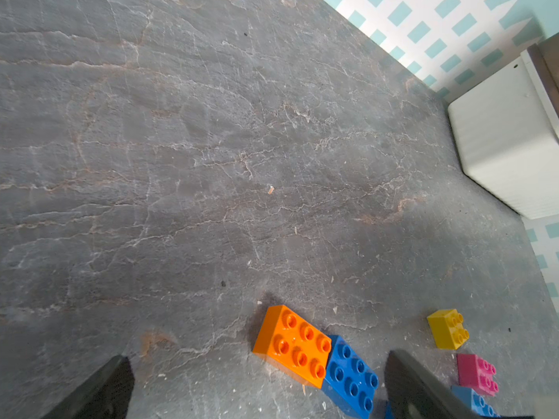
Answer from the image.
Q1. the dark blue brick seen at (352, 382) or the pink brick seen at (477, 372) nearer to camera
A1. dark blue brick

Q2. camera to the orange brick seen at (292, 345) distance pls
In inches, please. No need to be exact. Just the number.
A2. 7

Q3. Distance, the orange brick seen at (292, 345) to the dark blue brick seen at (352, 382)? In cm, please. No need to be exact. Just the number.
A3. 5

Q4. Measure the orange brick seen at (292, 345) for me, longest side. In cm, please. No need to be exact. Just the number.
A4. 5

